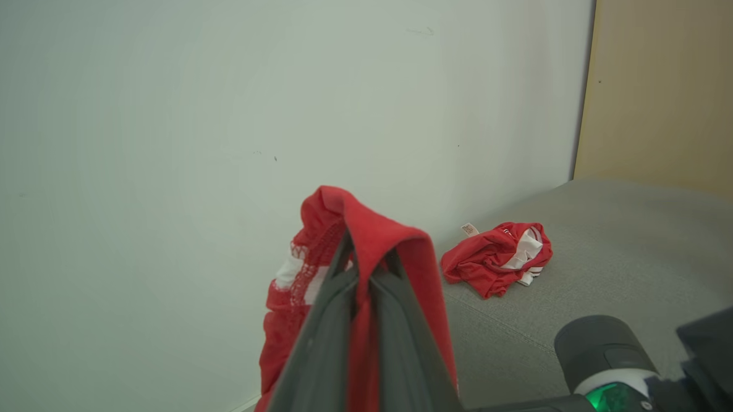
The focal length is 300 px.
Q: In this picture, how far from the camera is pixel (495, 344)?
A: 494 mm
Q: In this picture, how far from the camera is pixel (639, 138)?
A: 1102 mm
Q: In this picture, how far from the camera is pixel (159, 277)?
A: 493 mm
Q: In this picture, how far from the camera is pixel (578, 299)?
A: 495 mm
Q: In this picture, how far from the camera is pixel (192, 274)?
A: 524 mm
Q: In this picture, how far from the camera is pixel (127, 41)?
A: 415 mm
